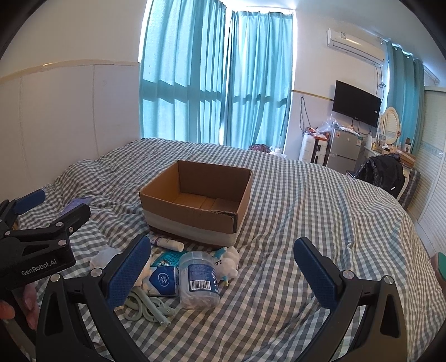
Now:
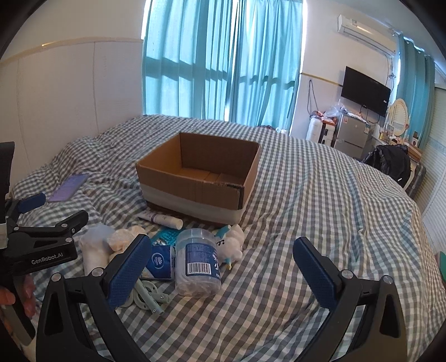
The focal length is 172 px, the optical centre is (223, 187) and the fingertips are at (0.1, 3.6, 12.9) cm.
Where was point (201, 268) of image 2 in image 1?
[202, 285]
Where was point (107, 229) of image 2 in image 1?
[113, 251]
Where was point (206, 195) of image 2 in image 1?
[204, 221]
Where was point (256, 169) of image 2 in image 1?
[249, 193]
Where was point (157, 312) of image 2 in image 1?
[165, 323]
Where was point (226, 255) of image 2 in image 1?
[223, 273]
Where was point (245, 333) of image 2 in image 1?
[243, 340]
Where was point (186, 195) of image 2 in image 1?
[186, 221]
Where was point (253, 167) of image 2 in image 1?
[246, 192]
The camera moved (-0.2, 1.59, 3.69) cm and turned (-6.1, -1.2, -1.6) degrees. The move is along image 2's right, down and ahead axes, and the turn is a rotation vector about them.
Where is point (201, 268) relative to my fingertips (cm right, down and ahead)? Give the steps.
In image 1: (202, 285)
Lens distortion: too large to triangulate
Estimated depth ~ 18.8 cm
Right of the camera ~ -2.6 cm
Down from the camera ~ 9.7 cm
Offset = (right, down, depth) - fingertips = (-2.6, 9.7, 18.8) - (0.1, 3.6, 12.9) = (-2.7, 6.1, 5.9) cm
Would closing now pinch that exact spot? no
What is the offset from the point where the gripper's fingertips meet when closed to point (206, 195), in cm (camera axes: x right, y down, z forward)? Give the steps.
In image 1: (204, 221)
Lens distortion: small
Corrected for the turn = (204, 221) rotated by (6.1, 1.2, 1.6) degrees = (207, 202)
Parallax in y = 202 - 195 = 7 px, too small to triangulate
Estimated depth ~ 28.1 cm
Right of the camera = (x - centre x) * depth / focal length = (206 - 223) * 28.1 / 172 = -2.8 cm
Down from the camera = (y - centre y) * depth / focal length = (195 - 187) * 28.1 / 172 = 1.3 cm
Offset = (right, down, depth) - fingertips = (-2.8, 1.3, 28.1) - (0.1, 3.6, 12.9) = (-2.9, -2.3, 15.2) cm
Would closing now pinch that exact spot? no
